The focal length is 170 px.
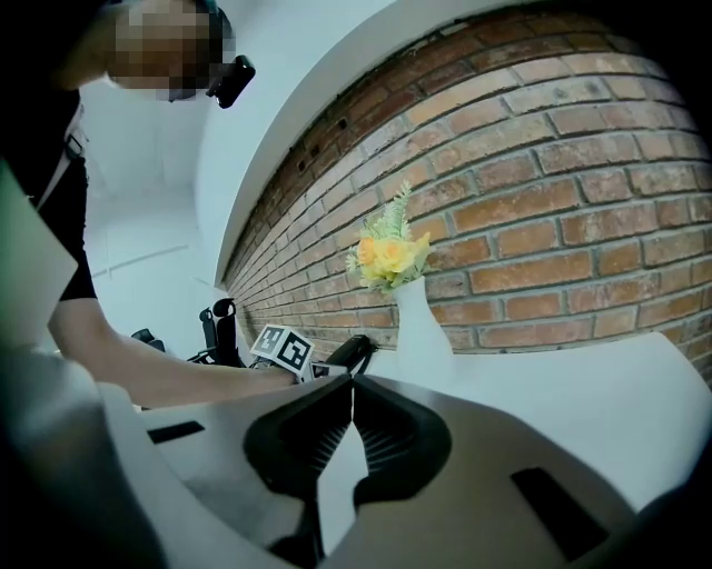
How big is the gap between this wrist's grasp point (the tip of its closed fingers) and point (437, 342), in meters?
0.204

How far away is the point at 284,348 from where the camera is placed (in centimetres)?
24.9

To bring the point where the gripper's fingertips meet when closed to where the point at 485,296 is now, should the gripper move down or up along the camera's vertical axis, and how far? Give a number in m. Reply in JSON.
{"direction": "up", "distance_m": 0.038}

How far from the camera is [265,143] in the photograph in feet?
1.156

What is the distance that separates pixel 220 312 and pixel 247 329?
0.528m

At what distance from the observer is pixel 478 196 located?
22.7 cm

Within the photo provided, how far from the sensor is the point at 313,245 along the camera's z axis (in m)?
0.530

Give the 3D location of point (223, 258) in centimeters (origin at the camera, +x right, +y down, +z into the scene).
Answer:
(-106.3, -23.7, 112.5)

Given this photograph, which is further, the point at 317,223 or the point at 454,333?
the point at 317,223

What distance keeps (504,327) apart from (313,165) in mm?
627

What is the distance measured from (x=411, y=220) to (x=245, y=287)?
1344mm

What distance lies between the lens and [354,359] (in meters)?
0.406

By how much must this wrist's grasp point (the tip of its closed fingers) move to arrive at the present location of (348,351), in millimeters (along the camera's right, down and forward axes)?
(-13, 107, 300)

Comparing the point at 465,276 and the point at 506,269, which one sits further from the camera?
the point at 465,276

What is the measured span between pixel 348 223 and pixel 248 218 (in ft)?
2.460

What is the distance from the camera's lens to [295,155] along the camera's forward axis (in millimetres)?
458

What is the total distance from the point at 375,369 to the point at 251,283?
41.40 inches

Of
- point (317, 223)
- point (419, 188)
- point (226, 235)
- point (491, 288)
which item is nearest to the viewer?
point (491, 288)

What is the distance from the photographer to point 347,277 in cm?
47.2

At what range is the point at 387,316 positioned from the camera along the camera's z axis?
42.1 cm

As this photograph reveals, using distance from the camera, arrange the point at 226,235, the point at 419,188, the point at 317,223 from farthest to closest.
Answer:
the point at 226,235 > the point at 317,223 > the point at 419,188

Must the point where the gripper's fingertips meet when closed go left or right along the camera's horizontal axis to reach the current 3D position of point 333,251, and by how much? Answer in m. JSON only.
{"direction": "left", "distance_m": 0.061}

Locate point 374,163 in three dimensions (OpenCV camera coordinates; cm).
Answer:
(3.9, -27.6, 32.3)

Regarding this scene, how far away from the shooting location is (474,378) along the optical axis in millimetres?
245

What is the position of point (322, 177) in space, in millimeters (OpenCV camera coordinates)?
(-98, -316, 423)

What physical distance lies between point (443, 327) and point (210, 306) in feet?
8.485

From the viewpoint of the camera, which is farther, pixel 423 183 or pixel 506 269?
pixel 423 183
